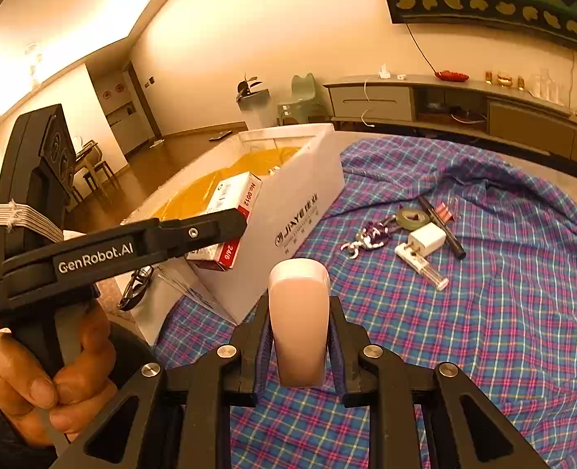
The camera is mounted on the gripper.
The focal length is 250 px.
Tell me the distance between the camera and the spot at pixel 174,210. Maybe 41 cm.
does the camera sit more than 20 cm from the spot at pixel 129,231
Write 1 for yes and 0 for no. 0
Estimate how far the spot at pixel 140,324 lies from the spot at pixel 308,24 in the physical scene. ~226 cm
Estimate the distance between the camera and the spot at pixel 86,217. 258 cm or so.
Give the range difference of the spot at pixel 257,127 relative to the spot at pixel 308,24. That's about 82 cm.
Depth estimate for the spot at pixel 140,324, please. Estimated at 33 cm.
